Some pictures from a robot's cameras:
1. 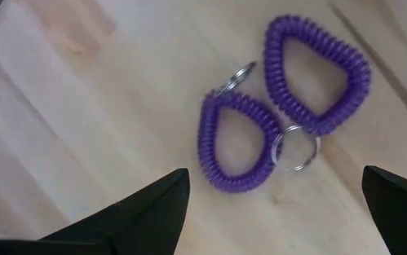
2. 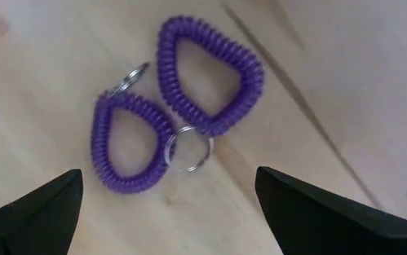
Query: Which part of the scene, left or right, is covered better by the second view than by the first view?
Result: right
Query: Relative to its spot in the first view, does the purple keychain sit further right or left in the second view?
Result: left
